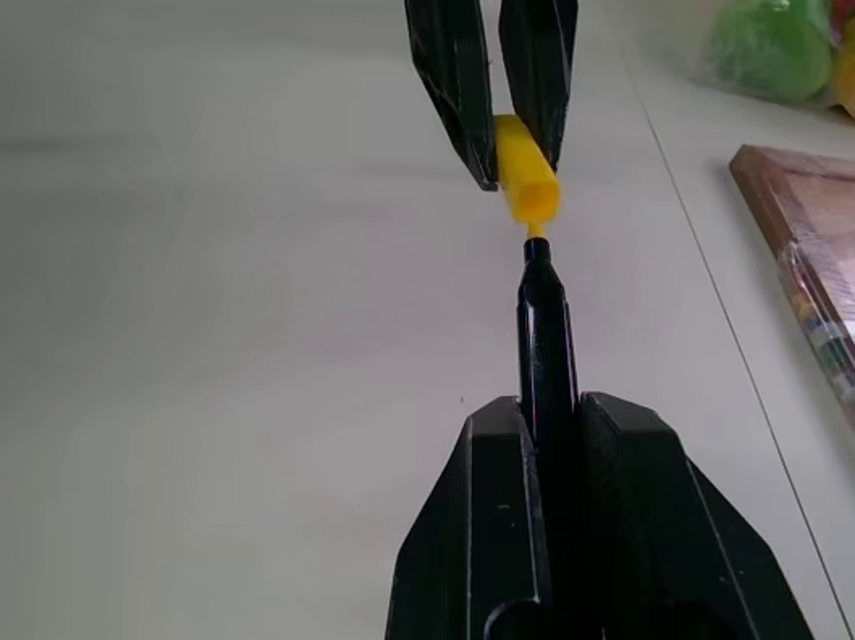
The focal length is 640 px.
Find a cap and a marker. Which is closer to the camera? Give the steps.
Cap: at (527, 172), depth ≈ 13.5 cm
Marker: at (543, 332), depth ≈ 10.1 cm
Comparison: 10.1 < 13.5
Closer to the camera: marker
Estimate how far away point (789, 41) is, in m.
0.430
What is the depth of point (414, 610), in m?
0.061
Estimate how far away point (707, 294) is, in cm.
33.8
